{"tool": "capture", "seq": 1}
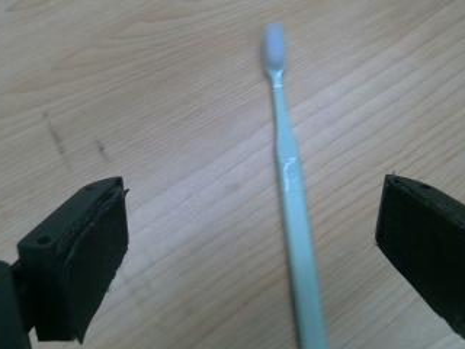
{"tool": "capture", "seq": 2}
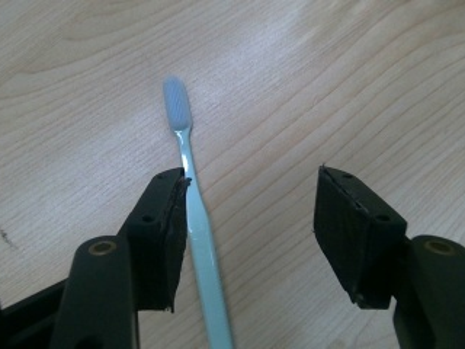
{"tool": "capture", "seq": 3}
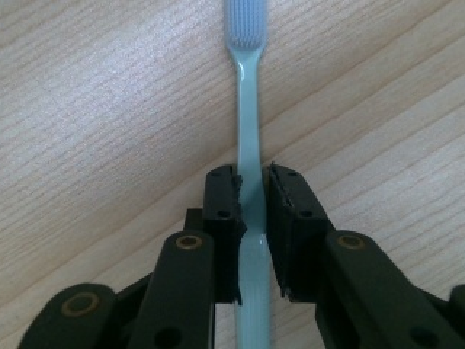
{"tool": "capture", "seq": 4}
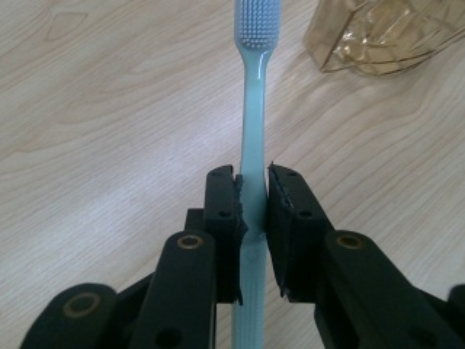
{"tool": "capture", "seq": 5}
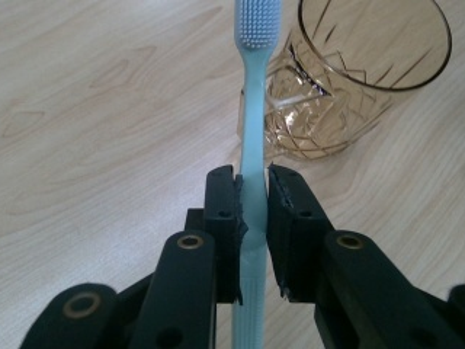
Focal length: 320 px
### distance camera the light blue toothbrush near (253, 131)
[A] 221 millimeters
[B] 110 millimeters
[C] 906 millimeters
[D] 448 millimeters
[B] 110 millimeters

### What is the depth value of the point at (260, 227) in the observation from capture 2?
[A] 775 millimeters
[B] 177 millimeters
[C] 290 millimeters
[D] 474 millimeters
[B] 177 millimeters

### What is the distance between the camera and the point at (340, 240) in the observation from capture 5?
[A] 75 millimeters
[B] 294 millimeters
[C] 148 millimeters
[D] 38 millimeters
[A] 75 millimeters

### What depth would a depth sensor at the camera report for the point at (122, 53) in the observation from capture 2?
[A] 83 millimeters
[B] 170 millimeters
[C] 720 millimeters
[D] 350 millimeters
[B] 170 millimeters

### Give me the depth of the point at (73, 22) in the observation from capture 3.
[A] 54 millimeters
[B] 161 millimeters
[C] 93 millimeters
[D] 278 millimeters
[C] 93 millimeters

